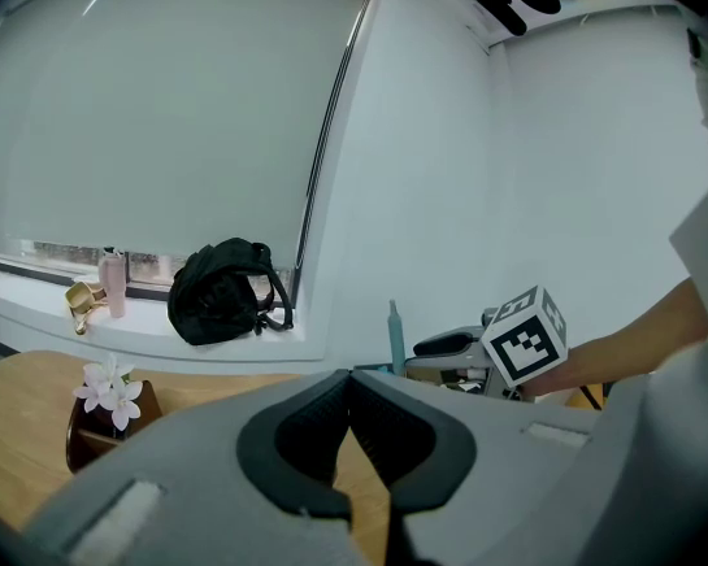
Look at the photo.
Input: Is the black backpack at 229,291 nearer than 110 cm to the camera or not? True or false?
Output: True.
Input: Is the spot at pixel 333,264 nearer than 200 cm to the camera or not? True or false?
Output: True.
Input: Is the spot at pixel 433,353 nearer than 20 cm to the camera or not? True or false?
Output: False.
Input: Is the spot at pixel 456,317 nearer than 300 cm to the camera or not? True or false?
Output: True.
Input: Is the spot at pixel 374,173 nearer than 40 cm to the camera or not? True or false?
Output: False.
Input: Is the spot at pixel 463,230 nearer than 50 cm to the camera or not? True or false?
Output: False.
